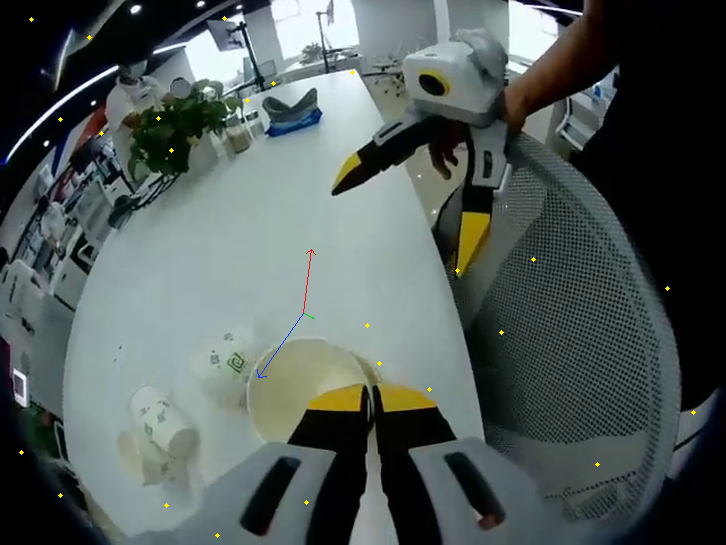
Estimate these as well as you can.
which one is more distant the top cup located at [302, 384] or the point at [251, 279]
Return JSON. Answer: {"result": "point at [251, 279]"}
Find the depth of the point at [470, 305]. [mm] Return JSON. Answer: {"result_mm": 282}
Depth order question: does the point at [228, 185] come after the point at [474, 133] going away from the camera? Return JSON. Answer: {"result": true}
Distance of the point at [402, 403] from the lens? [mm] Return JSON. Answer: {"result_mm": 83}
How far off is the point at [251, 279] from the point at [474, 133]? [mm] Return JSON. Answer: {"result_mm": 320}
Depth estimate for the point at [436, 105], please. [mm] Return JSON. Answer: {"result_mm": 162}
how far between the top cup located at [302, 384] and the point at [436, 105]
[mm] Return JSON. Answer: {"result_mm": 229}
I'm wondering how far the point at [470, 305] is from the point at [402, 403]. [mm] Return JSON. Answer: {"result_mm": 230}
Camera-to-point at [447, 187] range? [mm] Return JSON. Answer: {"result_mm": 1660}
